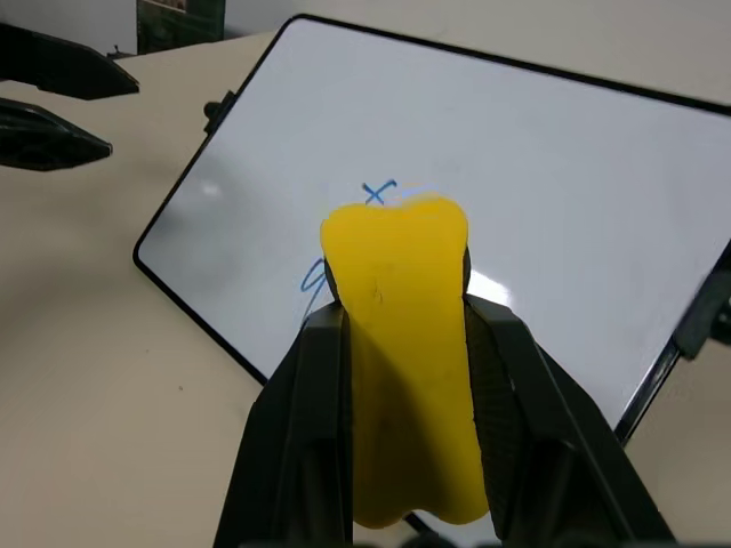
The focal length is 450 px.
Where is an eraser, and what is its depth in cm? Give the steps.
Pixel: (401, 331)
Edges: (392, 207), (414, 510)
Span in pixels = √((414 - 392)² + (510 - 207)²) = 304 px
True span ≈ 6.4 cm
Distance from the camera = focal length × true span / span in pixels = 450 × 6.4 / 304 = 9.5 cm
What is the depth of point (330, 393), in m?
0.066
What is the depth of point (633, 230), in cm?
17.0
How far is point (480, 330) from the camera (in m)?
0.082
